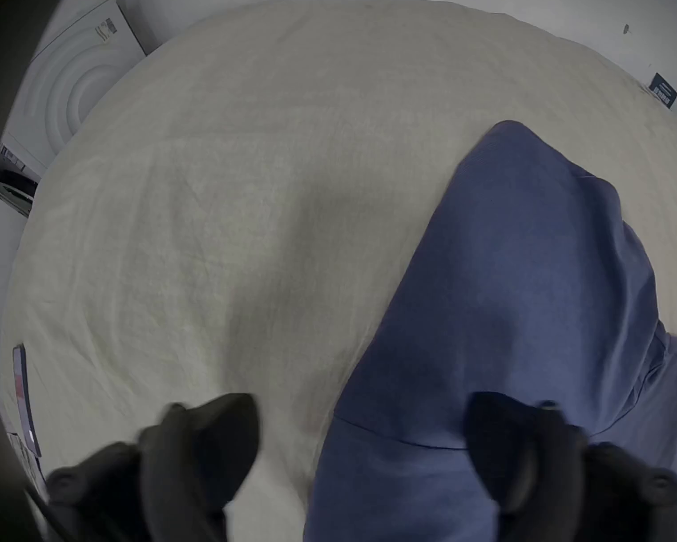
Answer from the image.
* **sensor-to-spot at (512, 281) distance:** 102 mm
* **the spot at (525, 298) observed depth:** 98 mm
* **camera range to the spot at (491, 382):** 90 mm
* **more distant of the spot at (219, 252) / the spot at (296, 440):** the spot at (219, 252)
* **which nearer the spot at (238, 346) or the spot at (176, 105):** the spot at (238, 346)
